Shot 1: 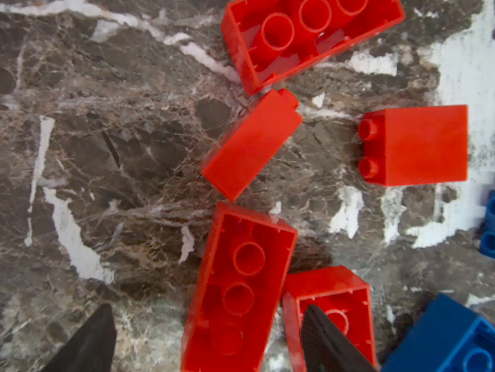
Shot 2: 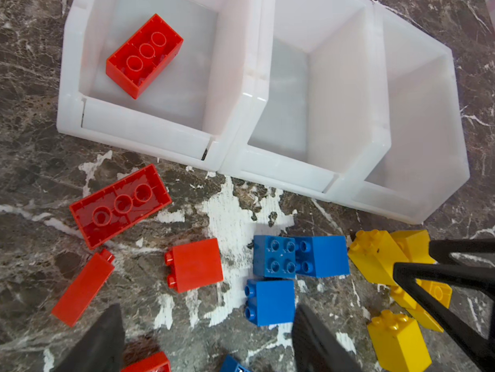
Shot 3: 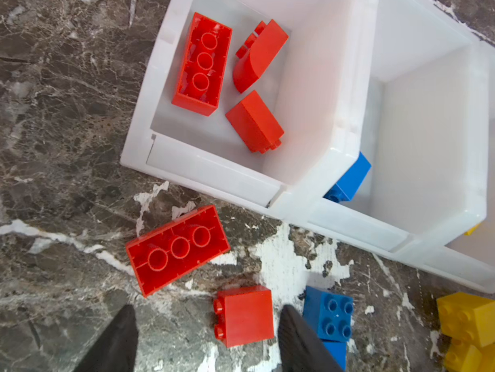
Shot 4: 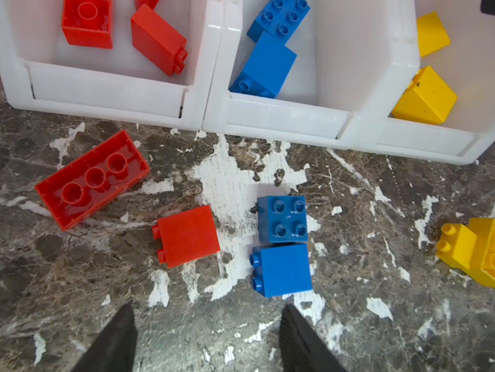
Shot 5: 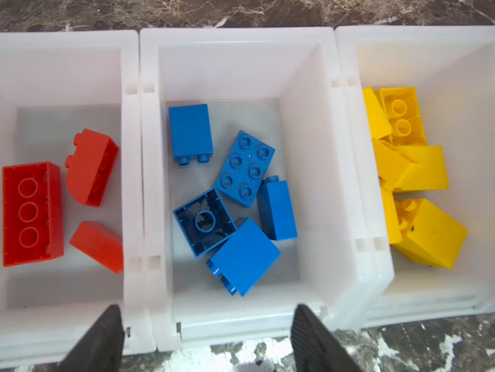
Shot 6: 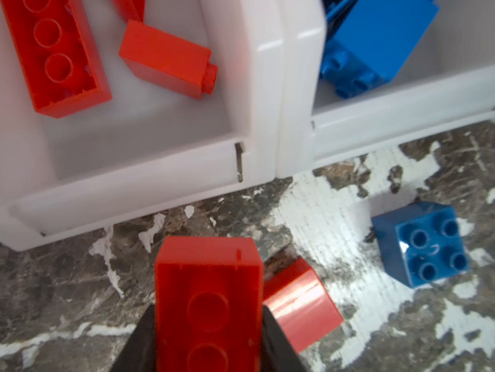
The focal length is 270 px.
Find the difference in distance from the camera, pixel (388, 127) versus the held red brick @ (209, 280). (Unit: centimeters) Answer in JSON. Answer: {"value_cm": 4.7}
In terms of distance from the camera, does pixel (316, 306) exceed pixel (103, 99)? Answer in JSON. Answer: {"value": true}
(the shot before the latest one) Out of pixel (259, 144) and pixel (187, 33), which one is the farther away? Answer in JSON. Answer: {"value": "pixel (259, 144)"}
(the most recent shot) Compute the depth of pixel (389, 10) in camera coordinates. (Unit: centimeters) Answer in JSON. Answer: {"value_cm": 12.4}
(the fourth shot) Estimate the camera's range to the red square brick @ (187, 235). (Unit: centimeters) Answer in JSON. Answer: {"value_cm": 18.8}
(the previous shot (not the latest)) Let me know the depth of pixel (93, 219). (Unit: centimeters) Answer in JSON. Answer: {"value_cm": 20.0}
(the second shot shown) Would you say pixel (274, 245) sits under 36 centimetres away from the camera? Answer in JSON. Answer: {"value": true}
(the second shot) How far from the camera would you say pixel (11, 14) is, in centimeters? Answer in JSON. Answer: {"value_cm": 18.1}
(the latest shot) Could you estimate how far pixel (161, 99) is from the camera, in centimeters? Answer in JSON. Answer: {"value_cm": 14.1}
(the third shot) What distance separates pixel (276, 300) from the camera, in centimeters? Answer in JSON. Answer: {"value_cm": 23.6}
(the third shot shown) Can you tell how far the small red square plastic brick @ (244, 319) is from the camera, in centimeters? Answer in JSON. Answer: {"value_cm": 20.4}
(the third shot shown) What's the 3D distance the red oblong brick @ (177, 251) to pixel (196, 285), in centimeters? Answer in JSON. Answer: {"value_cm": 3.8}
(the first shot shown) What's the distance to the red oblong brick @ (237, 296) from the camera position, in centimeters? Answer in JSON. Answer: {"value_cm": 11.7}
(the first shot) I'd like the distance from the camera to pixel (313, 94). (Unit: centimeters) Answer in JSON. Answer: {"value_cm": 13.4}
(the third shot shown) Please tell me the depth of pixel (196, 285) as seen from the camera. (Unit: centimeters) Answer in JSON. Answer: {"value_cm": 20.5}
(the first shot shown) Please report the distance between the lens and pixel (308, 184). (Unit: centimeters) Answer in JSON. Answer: {"value_cm": 13.9}
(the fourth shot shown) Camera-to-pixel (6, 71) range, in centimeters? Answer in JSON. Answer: {"value_cm": 13.0}
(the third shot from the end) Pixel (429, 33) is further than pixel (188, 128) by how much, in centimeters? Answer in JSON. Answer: {"value_cm": 8.3}
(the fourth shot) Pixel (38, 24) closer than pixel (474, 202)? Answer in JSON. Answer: {"value": true}
